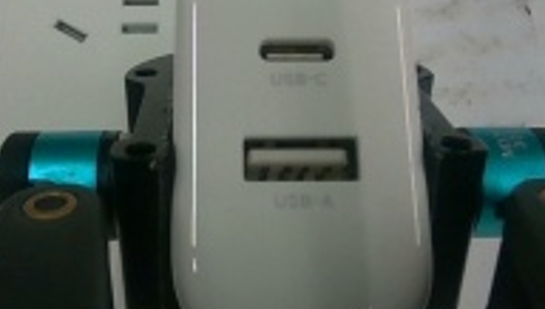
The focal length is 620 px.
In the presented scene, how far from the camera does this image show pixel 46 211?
74 millimetres

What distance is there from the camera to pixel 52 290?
0.061 meters

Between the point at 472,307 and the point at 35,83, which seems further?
the point at 472,307

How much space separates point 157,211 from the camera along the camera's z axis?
0.271 feet

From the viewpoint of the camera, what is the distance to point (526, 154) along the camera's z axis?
93 mm

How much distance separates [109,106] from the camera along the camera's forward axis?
0.394ft

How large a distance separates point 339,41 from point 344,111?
0.036ft

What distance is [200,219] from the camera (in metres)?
0.084

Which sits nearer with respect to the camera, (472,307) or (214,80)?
(214,80)

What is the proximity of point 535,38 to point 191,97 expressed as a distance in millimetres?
113

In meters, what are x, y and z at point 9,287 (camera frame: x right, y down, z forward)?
(-0.027, 0.013, 0.061)

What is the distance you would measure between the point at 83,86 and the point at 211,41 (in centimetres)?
4.2

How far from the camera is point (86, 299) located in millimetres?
60

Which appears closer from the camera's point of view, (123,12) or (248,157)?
(248,157)

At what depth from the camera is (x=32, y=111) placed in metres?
0.119

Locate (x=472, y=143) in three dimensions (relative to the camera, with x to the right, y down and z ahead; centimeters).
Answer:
(2.7, -0.2, 8.6)

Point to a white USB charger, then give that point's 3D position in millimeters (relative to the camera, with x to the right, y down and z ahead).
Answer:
(299, 131), at (4, -3, 87)

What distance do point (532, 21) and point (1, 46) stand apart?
0.433ft
